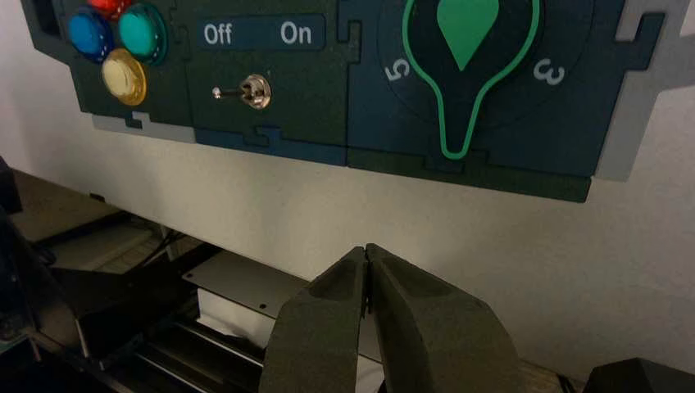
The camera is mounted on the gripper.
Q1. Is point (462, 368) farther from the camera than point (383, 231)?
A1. No

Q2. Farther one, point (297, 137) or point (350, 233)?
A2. Point (350, 233)

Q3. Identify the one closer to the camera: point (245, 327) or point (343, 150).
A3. Point (343, 150)

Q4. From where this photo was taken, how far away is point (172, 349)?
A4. Approx. 395 mm

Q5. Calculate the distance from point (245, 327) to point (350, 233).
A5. Approx. 331 mm

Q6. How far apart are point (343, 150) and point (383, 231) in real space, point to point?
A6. Approx. 126 mm

